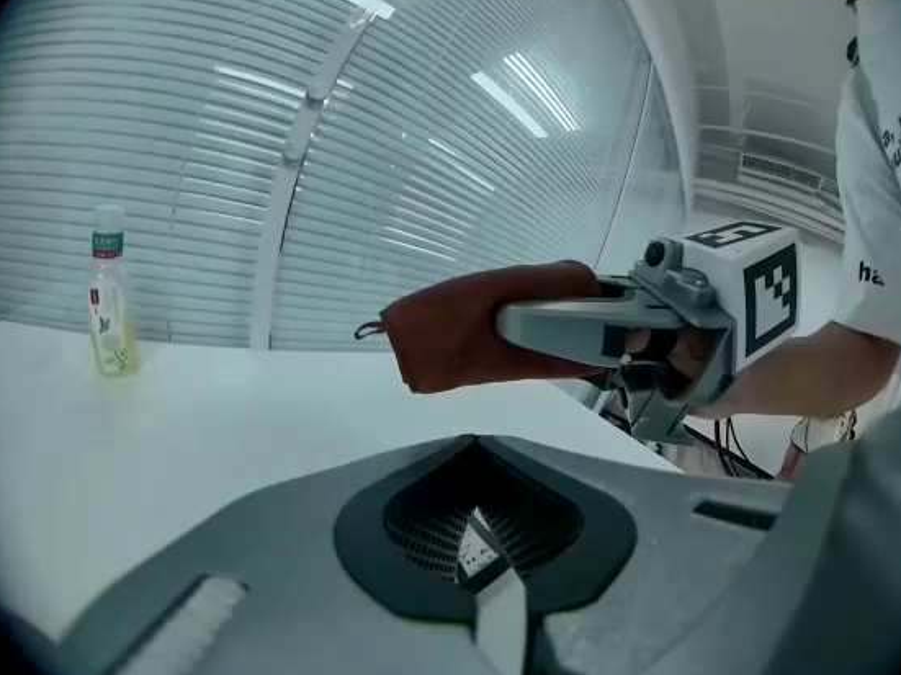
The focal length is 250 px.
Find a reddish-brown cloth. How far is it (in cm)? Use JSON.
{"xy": [445, 340], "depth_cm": 14.0}
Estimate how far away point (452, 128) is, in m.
0.43
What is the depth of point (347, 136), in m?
0.33
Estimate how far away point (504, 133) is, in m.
0.50
